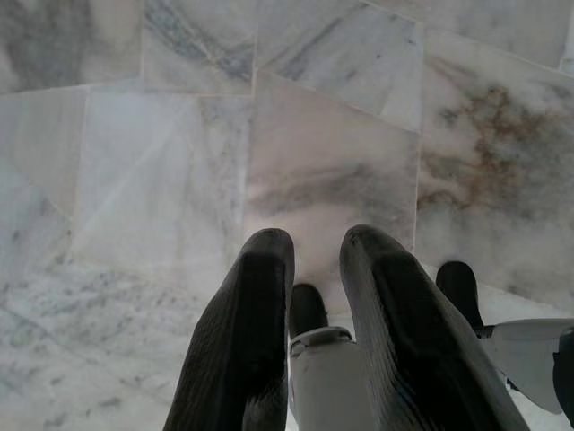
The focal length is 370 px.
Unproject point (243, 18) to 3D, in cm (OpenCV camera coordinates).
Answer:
(-9.0, -38.9, 71.4)

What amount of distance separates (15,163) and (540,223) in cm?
101.4

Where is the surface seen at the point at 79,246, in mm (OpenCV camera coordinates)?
(-399, 58, 690)

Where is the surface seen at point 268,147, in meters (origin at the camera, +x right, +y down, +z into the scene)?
(-0.040, -0.130, 0.695)

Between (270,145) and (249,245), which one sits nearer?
(249,245)

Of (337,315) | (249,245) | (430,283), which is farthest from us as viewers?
(337,315)

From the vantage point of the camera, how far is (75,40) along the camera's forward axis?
0.721 meters

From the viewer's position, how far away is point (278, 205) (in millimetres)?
687

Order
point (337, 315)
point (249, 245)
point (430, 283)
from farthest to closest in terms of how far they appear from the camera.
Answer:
point (337, 315) → point (249, 245) → point (430, 283)

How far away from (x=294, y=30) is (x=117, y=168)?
17.17 inches

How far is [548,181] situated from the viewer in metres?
0.688

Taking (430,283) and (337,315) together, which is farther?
(337,315)

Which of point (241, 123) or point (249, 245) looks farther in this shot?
point (241, 123)

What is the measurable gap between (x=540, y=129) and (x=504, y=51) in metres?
0.168

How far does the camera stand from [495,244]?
26.78 inches

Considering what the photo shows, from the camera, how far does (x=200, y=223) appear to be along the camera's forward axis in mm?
687

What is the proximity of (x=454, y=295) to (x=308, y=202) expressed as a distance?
1.003 ft

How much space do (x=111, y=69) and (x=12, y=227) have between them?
0.361 meters

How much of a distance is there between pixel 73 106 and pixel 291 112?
0.429 m

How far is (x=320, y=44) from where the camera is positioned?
709 millimetres

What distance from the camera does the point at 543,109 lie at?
27.52 inches

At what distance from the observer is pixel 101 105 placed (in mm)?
707

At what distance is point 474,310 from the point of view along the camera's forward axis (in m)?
0.623
